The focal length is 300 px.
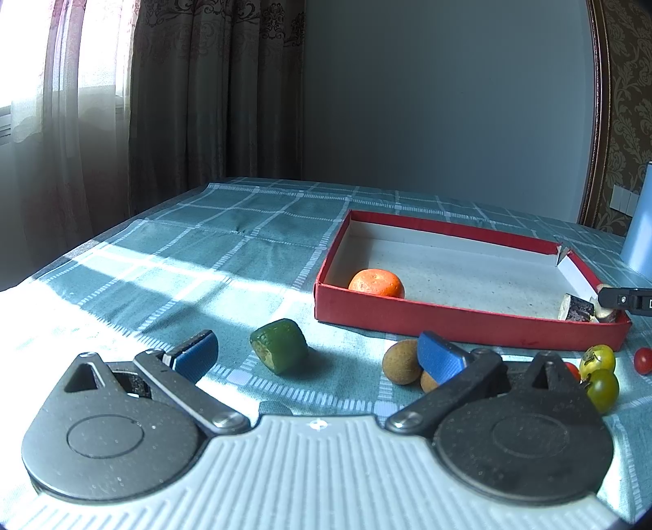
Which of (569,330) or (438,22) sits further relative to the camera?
(438,22)

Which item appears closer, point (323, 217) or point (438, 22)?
point (323, 217)

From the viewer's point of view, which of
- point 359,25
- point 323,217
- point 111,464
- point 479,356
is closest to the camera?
point 111,464

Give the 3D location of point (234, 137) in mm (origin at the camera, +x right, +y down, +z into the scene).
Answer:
(-289, -420, 968)

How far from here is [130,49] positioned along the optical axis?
52.0 centimetres

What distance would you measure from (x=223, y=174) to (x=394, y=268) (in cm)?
81.5

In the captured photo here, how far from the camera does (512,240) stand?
1.131 ft

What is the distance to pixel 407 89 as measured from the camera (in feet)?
3.474

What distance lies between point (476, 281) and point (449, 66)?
107.1 cm

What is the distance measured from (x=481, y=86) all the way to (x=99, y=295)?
1292mm

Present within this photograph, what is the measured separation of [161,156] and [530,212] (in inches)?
53.12

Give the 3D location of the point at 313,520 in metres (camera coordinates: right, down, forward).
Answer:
(-0.001, 0.042, 0.036)

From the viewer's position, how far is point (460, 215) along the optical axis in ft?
1.647

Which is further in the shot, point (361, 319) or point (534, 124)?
point (534, 124)

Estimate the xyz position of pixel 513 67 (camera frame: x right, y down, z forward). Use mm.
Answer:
(751, -734, 813)

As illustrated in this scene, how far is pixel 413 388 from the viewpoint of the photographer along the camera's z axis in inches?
6.80

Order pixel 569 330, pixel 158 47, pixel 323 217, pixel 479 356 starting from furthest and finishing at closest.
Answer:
pixel 158 47 > pixel 323 217 > pixel 569 330 > pixel 479 356

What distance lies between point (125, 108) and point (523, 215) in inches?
39.93

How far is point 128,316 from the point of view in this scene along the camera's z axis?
21.4 cm

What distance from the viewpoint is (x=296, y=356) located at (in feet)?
0.592

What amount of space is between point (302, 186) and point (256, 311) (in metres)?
0.460

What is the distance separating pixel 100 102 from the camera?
1.868 feet

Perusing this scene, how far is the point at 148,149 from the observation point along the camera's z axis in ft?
2.496
